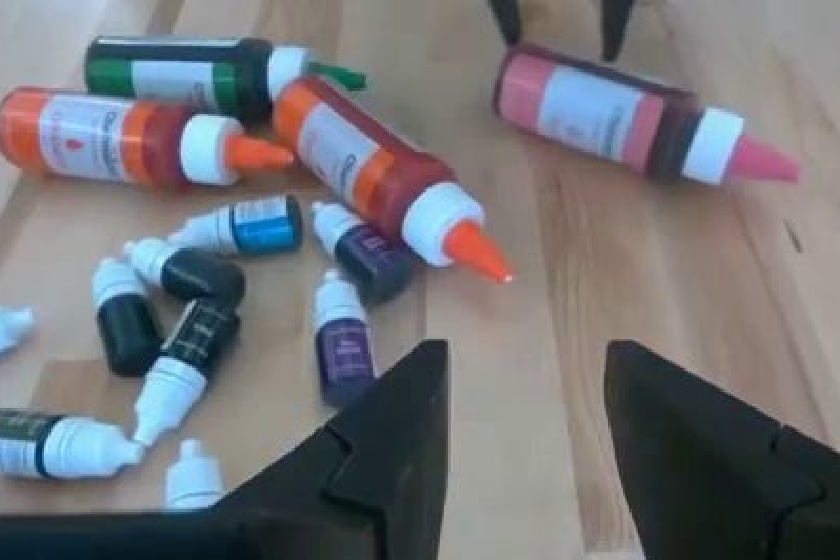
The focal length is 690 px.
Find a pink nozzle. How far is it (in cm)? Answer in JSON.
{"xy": [763, 163], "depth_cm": 25.0}
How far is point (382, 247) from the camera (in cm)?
23.9
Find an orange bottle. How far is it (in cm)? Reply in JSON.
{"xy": [154, 146], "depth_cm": 26.0}
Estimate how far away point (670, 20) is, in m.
0.343
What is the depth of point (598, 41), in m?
0.335
